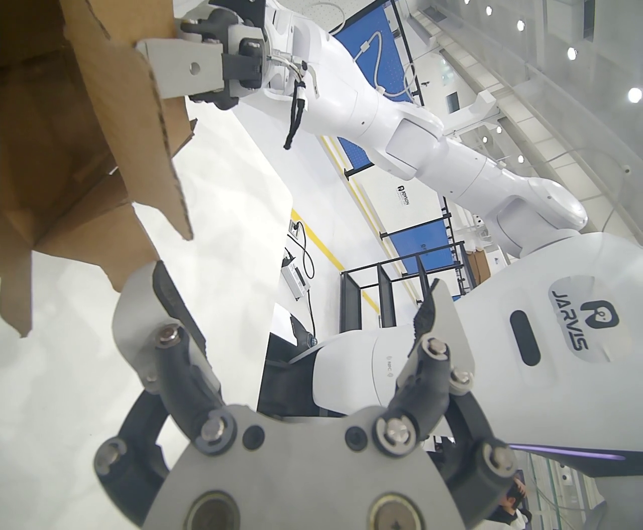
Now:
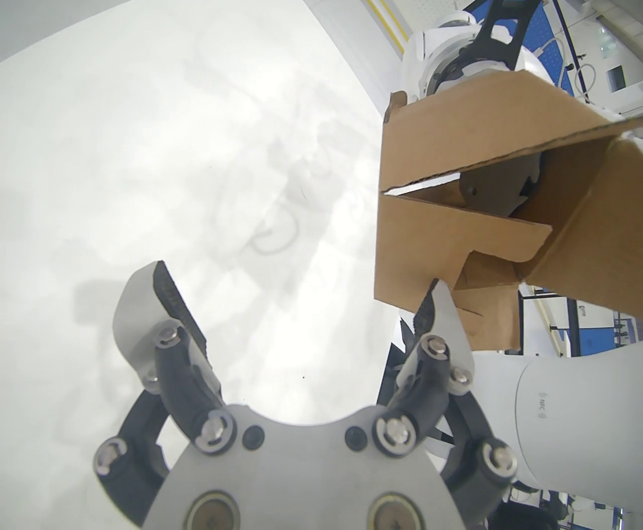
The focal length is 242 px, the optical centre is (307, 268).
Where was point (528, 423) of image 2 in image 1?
[382, 382]
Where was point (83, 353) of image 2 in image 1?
out of view
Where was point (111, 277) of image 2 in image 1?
out of view
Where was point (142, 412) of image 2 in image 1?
on the gripper
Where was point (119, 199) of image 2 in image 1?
out of view
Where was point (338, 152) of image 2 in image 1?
[193, 156]
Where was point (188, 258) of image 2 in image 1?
out of view
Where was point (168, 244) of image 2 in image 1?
out of view
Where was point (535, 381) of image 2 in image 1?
[384, 346]
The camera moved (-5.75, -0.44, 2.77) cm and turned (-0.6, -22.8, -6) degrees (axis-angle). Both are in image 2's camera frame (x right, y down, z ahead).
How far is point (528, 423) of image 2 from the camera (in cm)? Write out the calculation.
Match in image 1: (382, 382)
Lens distortion: too large to triangulate
Estimated depth: about 34.4 cm
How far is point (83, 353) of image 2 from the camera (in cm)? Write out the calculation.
Match in image 1: out of view, so can't triangulate
Estimated depth: about 18.0 cm
